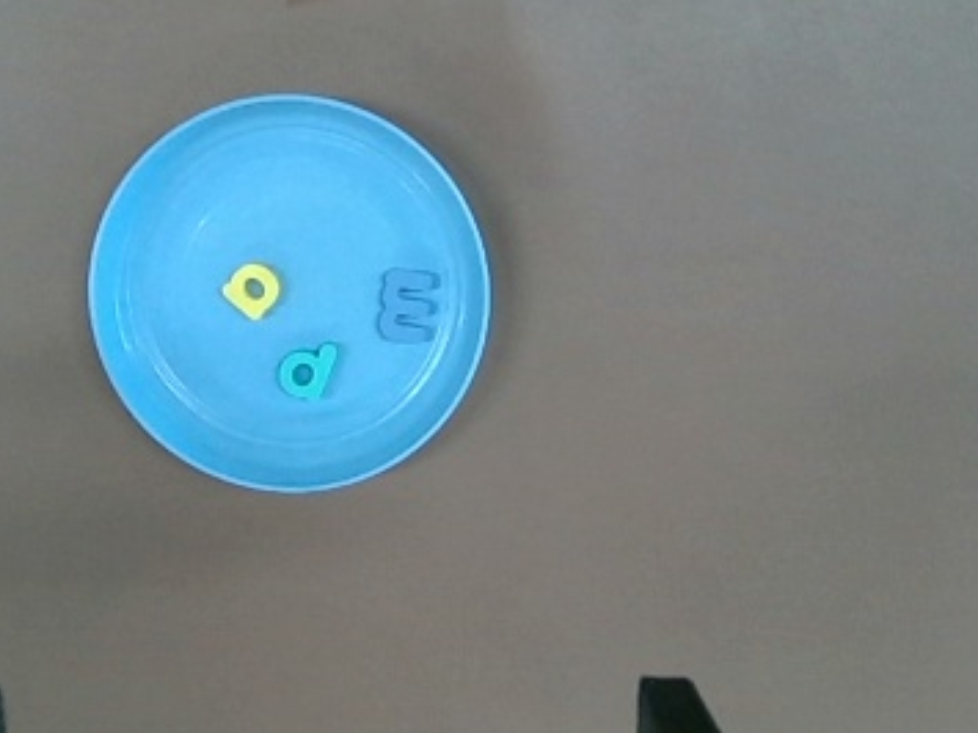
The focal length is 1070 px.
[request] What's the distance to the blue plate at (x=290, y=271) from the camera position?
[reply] 54.4 cm.
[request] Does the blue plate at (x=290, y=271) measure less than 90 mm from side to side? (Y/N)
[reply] N.
